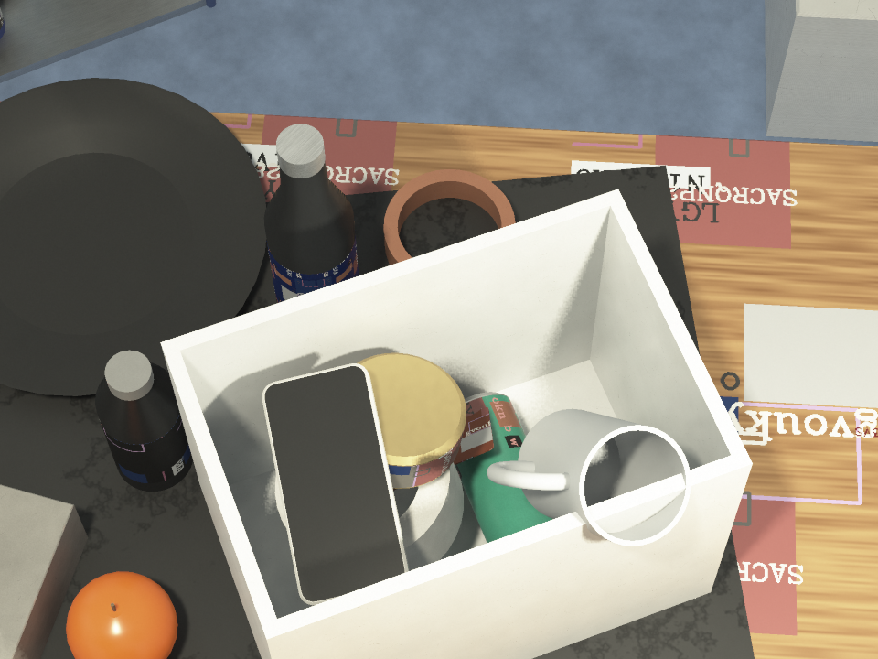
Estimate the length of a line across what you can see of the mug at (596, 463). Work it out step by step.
Physical size ~ 6.2 cm
Edges: (577, 513), (614, 418)
Size in the image = sqrt((614 - 577)**2 + (513 - 418)**2) = 102 px
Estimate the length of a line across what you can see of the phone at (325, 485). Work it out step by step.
Physical size ~ 6.8 cm
Edges: (280, 495), (388, 473)
Size in the image = sqrt((388 - 280)**2 + (495 - 473)**2) = 110 px
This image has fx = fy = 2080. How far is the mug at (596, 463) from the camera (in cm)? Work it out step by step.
Distance from the camera = focal length * physical size / size in the image = 2080 * 6.2 / 102 = 126.4 cm
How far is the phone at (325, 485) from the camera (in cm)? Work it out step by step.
Distance from the camera = focal length * physical size / size in the image = 2080 * 6.8 / 110 = 128.6 cm
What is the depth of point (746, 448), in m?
1.46
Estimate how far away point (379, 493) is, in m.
1.26
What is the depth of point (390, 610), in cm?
120.3
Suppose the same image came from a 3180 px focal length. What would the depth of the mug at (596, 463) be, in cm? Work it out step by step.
Distance from the camera = focal length * physical size / size in the image = 3180 * 6.2 / 102 = 193.3 cm
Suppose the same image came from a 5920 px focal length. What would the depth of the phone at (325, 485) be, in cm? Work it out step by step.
Distance from the camera = focal length * physical size / size in the image = 5920 * 6.8 / 110 = 366.0 cm
